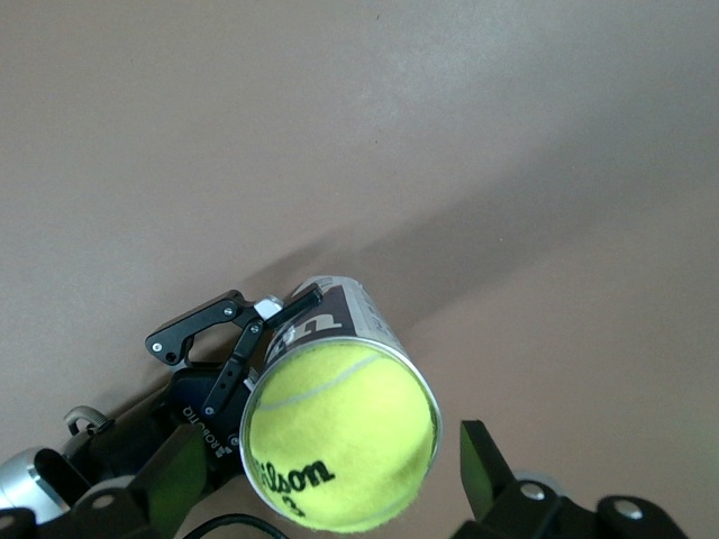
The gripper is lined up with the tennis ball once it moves 3 millimetres to the right and 6 millimetres up.
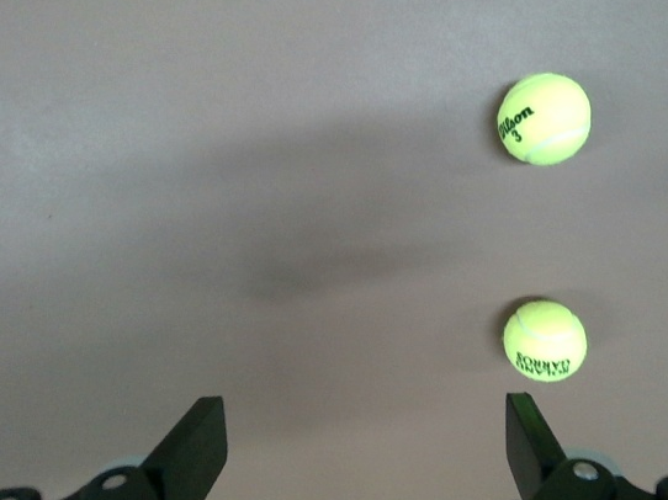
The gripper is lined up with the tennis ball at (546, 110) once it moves 118 millimetres to the right and 123 millimetres up.
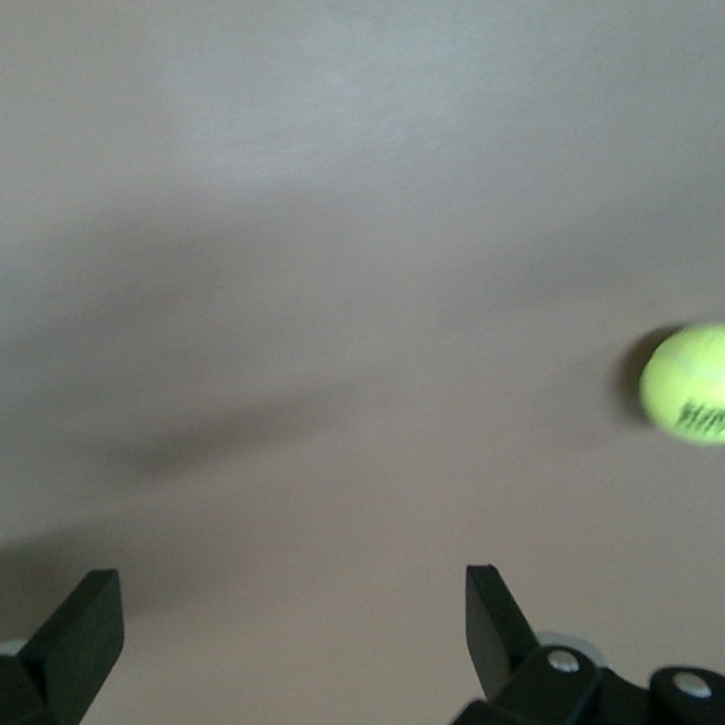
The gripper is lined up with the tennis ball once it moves 221 millimetres to the right and 30 millimetres up.
